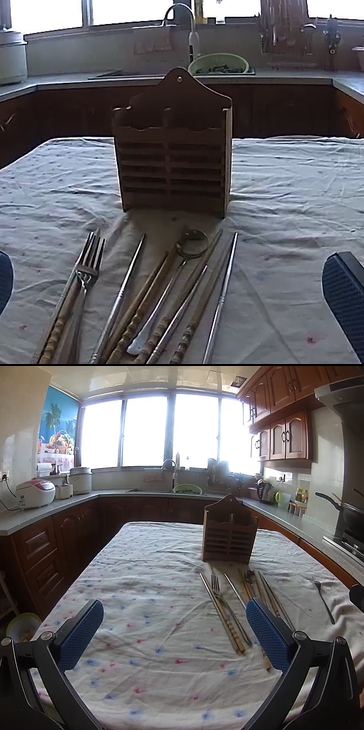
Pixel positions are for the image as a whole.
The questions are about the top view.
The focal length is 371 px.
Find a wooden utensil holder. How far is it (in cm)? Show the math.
Pixel: (171, 146)
Edges: (169, 210), (175, 68)
Span in the image = √((175 - 169)² + (210 - 68)²) = 142 px
Physical span ≈ 19.4 cm
Distance from the camera = focal length × physical span / span in the image = 371 × 19.4 / 142 = 50.7 cm
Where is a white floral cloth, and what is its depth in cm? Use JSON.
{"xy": [309, 213], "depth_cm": 45.8}
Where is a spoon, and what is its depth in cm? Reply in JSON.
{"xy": [189, 248], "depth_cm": 39.0}
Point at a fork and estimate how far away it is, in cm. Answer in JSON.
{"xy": [86, 280], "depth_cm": 34.6}
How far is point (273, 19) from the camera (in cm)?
184.6
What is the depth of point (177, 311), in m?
0.301
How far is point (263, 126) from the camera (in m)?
1.610
